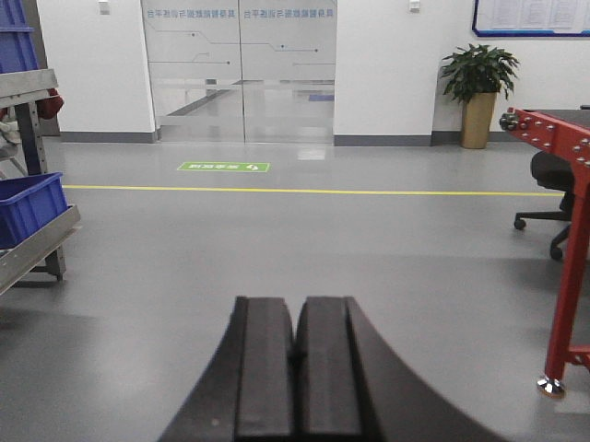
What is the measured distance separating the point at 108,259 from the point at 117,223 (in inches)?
19.12

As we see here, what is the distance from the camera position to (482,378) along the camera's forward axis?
4.668ft

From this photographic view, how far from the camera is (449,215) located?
2720 millimetres

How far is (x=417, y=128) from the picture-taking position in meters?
4.424

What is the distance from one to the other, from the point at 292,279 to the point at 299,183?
1.424 metres

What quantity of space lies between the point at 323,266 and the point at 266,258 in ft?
0.929

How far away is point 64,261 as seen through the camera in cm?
204.0

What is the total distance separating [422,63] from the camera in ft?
13.879

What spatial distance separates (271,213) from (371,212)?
0.616 m

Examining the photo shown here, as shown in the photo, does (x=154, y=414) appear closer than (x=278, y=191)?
Yes

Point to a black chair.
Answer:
[548, 184]

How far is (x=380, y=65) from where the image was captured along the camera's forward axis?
4.261m

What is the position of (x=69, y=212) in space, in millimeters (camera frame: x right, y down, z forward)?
(-898, 26, 1814)

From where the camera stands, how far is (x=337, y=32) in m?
4.199

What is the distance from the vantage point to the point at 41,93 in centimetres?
161.6

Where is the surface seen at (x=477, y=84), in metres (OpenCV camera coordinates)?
(1.621, -1.088, 4.075)

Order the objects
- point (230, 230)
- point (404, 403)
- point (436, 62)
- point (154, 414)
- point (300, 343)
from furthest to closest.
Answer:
point (436, 62) > point (230, 230) > point (154, 414) > point (300, 343) > point (404, 403)

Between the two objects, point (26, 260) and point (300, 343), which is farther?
point (26, 260)
